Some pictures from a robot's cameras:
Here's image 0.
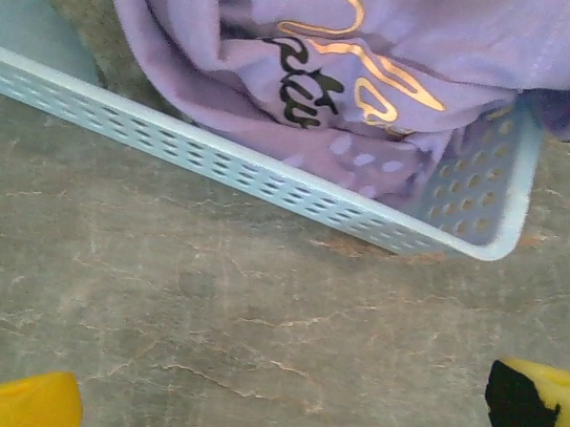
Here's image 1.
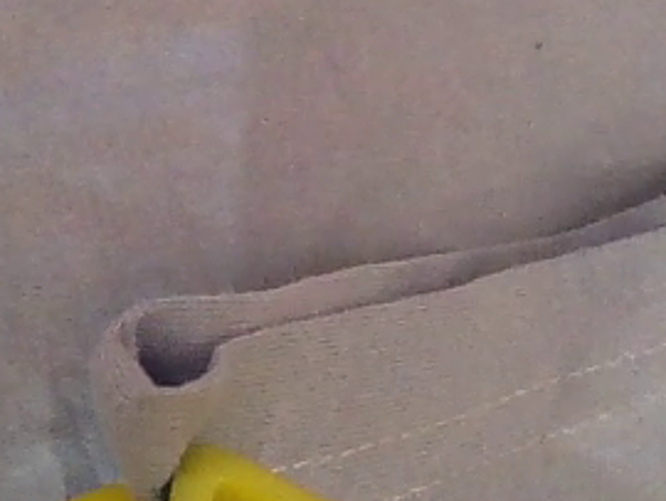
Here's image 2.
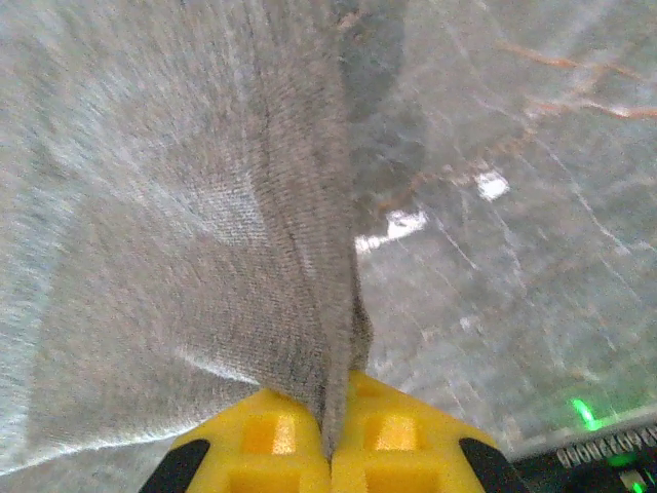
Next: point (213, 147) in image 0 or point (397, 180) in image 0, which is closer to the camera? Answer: point (213, 147) in image 0
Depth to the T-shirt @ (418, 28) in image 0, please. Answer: 18.7 centimeters
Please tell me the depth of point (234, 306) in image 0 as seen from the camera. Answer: 24.8 centimeters
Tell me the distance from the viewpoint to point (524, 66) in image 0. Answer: 17.1 centimeters
